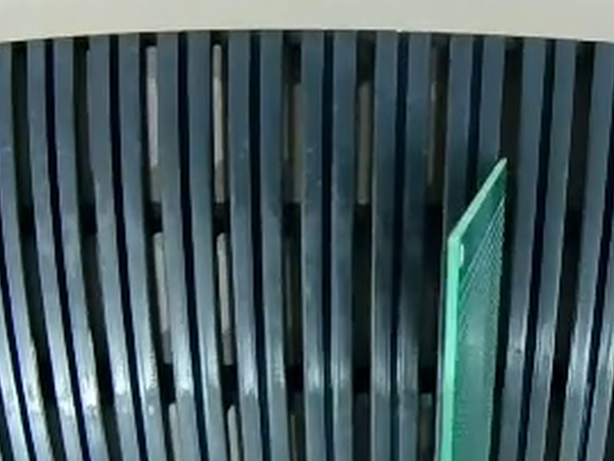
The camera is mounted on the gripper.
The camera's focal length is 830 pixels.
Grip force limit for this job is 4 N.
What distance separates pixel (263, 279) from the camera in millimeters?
The depth is 190 mm.
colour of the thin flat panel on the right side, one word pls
green
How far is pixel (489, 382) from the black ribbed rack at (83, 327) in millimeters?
Best guess: 99 mm.
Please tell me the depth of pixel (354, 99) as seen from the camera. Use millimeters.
I'd say 177 mm.
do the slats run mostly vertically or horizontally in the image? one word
vertically
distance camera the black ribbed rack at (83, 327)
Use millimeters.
It's about 194 mm away.
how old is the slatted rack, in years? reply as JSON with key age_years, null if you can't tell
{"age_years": null}
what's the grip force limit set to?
The grip force limit is 4 N.
